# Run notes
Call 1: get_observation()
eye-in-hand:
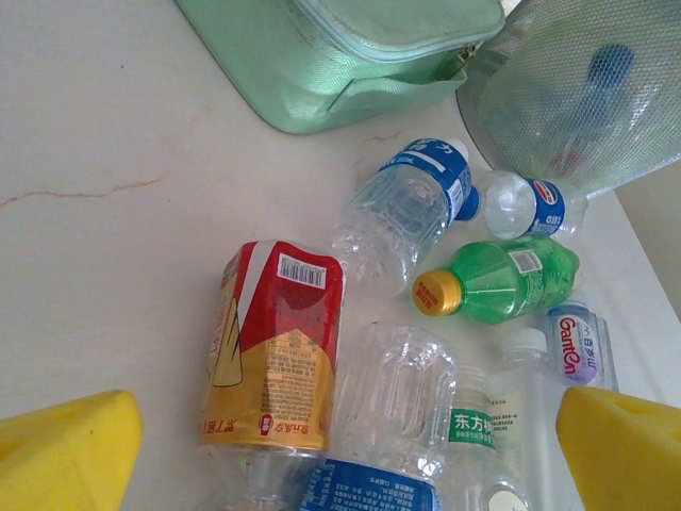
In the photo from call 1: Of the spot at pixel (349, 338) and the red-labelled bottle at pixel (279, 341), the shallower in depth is the red-labelled bottle at pixel (279, 341).
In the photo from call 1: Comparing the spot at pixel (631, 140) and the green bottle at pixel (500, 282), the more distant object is the spot at pixel (631, 140).
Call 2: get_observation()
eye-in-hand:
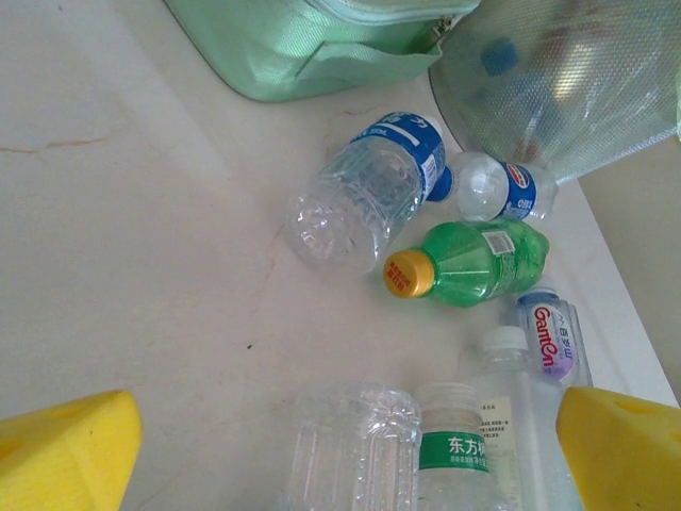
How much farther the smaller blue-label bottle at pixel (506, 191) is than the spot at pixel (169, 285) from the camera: 14.4 cm.
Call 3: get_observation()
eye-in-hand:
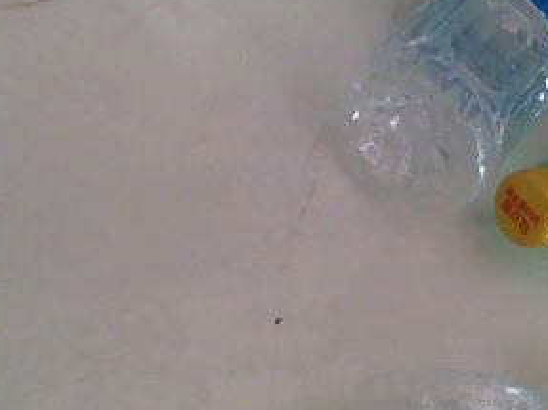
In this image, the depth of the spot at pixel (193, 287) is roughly 23.5 cm.
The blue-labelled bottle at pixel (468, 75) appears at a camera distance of 23.8 cm.
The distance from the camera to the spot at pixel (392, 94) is 25.0 cm.
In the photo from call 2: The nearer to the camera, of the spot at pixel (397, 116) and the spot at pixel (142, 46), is the spot at pixel (142, 46).
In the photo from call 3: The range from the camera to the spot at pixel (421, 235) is 28.3 cm.
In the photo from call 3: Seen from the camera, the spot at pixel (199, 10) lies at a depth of 27.6 cm.
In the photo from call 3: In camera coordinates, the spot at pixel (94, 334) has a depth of 21.7 cm.
